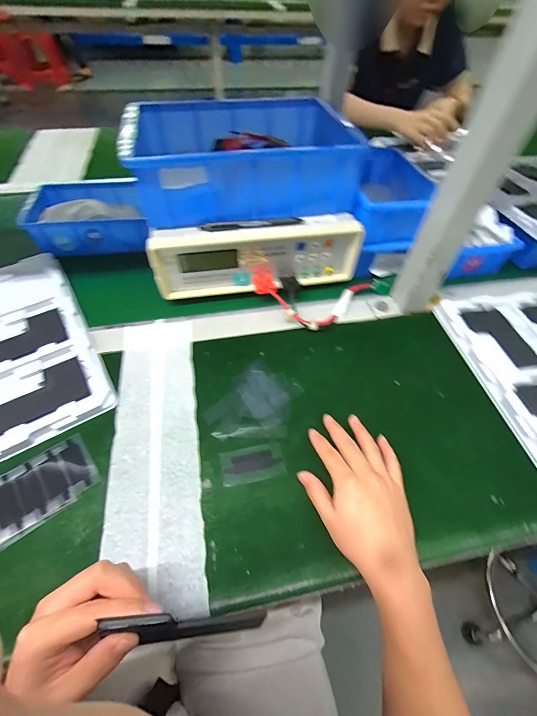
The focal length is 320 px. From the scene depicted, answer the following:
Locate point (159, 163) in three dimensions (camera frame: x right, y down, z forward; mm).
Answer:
(-119, -212, 348)

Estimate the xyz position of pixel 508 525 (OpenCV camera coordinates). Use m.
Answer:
(0.234, 0.165, 0.305)

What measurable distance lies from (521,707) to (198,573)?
1.063 meters

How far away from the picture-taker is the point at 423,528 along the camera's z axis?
29.7 cm

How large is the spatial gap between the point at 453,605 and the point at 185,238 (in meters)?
1.123

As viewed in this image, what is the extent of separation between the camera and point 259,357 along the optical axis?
422 mm

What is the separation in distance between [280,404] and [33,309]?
0.374m

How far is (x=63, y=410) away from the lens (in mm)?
357

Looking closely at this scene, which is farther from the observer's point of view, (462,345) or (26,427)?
(462,345)

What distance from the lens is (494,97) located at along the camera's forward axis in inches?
11.13

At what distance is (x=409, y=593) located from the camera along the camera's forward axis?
23.5cm

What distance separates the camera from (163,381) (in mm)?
392

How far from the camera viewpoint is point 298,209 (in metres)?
0.445

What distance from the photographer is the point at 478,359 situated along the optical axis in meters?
0.412

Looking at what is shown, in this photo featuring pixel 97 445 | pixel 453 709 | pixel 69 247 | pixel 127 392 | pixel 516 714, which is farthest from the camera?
pixel 516 714

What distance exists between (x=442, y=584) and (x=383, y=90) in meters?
1.517

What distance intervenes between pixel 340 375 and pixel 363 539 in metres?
0.195

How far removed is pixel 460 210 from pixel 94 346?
18.42 inches

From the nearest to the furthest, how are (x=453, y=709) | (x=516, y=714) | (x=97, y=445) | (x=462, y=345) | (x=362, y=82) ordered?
(x=453, y=709)
(x=97, y=445)
(x=462, y=345)
(x=516, y=714)
(x=362, y=82)

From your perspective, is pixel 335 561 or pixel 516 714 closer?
pixel 335 561

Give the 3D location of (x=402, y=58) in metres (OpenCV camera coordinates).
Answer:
(0.401, -0.890, 0.954)

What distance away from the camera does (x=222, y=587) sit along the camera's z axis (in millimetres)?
270

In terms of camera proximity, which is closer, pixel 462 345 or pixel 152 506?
pixel 152 506
